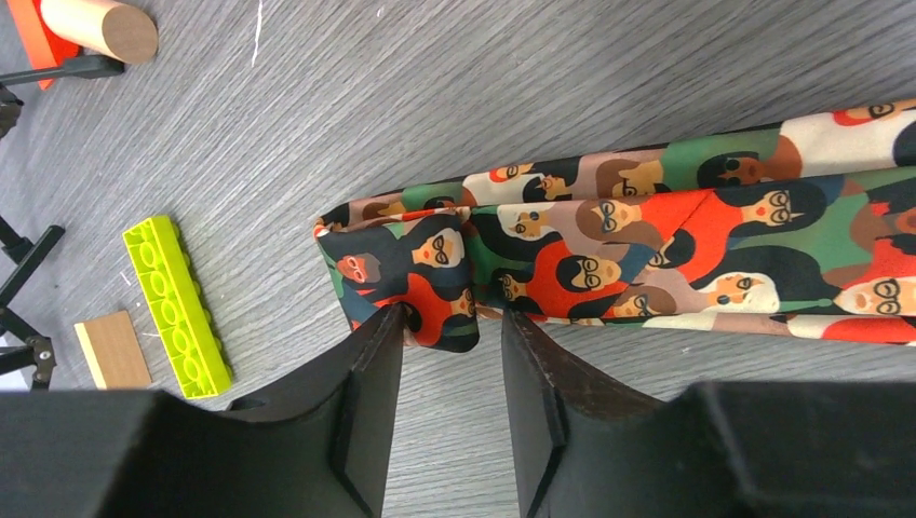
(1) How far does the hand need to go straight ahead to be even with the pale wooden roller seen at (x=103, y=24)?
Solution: 12.1cm.
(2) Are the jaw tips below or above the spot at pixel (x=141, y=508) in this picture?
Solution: Above.
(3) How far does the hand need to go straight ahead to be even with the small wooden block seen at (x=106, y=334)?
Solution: 6.4cm.
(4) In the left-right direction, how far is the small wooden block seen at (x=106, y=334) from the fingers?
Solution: Left: 20.9cm.
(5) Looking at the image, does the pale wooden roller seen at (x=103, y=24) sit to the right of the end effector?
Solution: No.
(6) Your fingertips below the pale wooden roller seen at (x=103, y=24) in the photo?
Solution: Yes.
